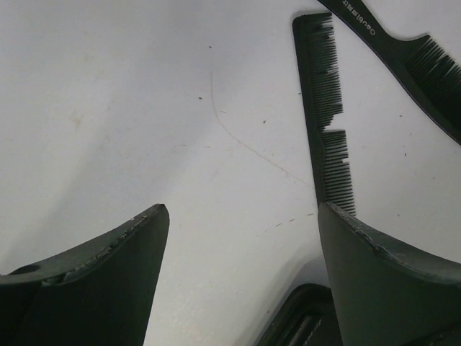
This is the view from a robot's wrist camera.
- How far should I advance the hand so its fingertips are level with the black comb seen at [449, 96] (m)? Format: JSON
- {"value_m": 0.099}
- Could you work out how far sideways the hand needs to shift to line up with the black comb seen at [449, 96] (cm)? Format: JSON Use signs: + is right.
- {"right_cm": 14.7}
